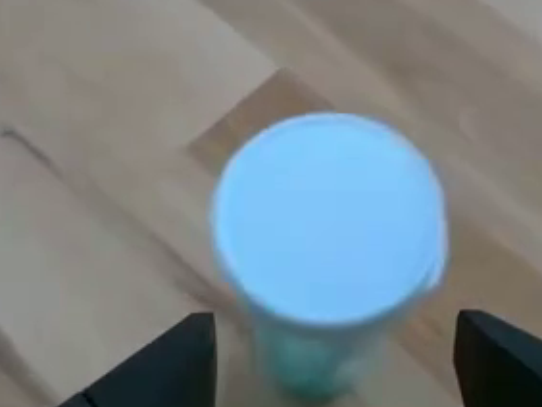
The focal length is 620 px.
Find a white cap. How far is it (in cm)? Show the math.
Position in the image: (329, 244)
Opposite edges: (212, 220), (443, 220)
Size in pixels = 443 - 212 = 231 px
Real size: about 2.6 cm
Depth = focal length * real size / size in pixels = 620 * 2.6 / 231 = 7.0 cm
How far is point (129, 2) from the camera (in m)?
0.163
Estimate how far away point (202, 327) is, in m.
0.098
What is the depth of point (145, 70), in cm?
15.5
